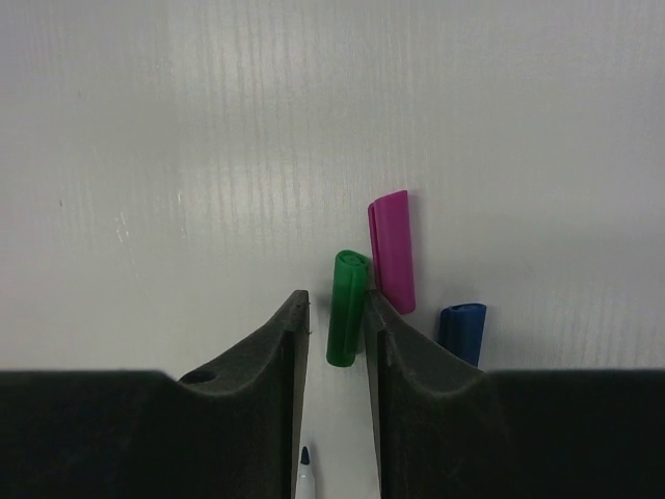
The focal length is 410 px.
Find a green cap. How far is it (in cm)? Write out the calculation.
Location: (351, 265)
Opposite edges: (342, 366), (353, 252)
Apparent size = √((353 − 342)² + (366 − 252)²) = 115 px
Real size ≈ 4.3 cm
Distance from the camera = focal length × real size / apparent size = 410 × 4.3 / 115 = 15.3 cm
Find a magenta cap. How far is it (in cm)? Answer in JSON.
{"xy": [389, 212], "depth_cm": 13.4}
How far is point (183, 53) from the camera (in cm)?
15.4
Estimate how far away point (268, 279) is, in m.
0.161
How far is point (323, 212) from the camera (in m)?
0.150
